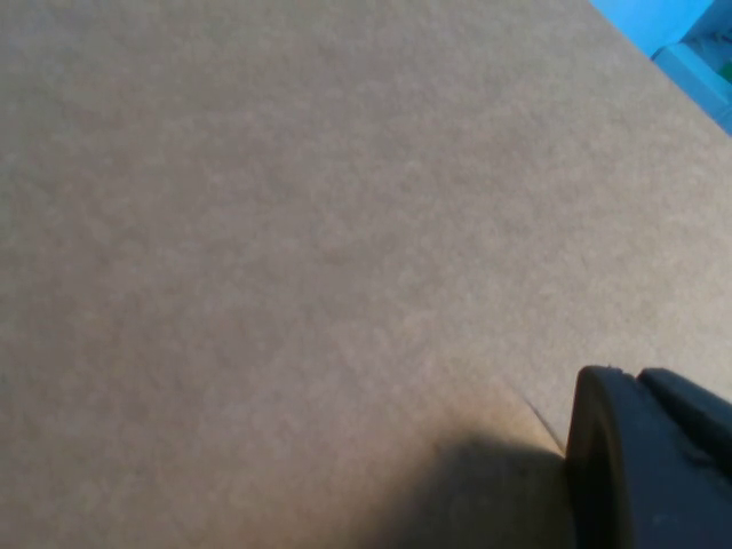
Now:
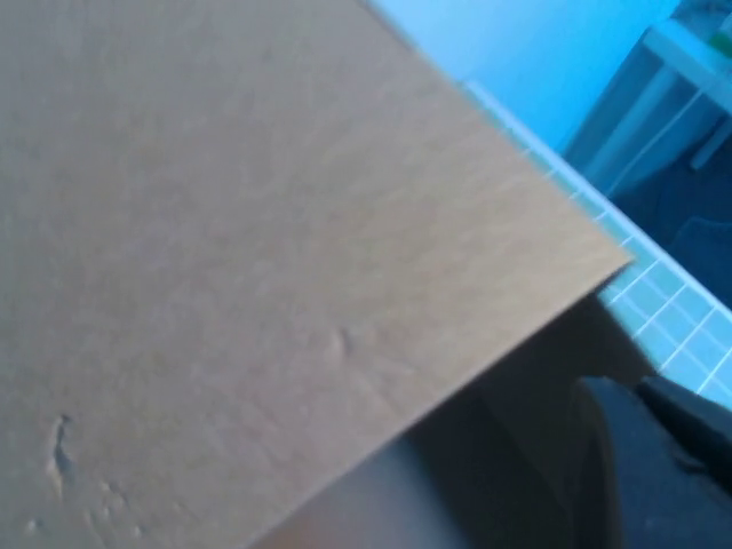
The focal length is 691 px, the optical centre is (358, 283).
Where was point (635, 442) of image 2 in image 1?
on the gripper
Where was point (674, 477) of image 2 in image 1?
on the gripper
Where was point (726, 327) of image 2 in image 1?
out of view
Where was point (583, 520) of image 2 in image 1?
on the gripper
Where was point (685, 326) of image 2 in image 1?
out of view
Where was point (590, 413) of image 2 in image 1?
on the gripper
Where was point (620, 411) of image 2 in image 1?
on the gripper
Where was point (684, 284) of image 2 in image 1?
out of view
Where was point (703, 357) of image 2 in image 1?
out of view
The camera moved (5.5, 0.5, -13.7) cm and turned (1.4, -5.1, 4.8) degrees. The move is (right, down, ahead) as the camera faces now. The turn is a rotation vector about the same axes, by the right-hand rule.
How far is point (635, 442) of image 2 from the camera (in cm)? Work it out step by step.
Same point in image 1: it moves with the camera, so can't triangulate
Depth by eye ≈ 7.9 cm
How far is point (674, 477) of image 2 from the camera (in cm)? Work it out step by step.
Same point in image 1: it moves with the camera, so can't triangulate
Depth by eye ≈ 6.5 cm
